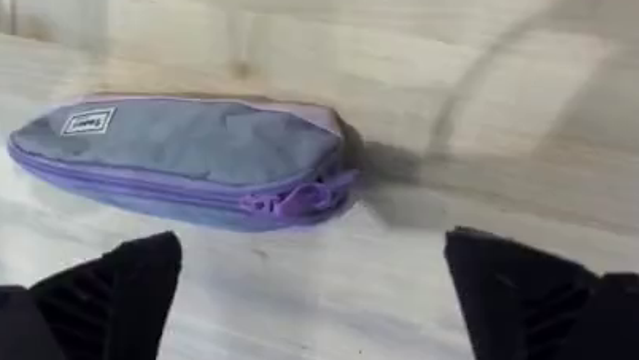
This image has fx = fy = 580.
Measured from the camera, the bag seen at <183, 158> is 13 inches away.
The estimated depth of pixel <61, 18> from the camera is 17 inches.
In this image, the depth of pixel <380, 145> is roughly 15 inches.
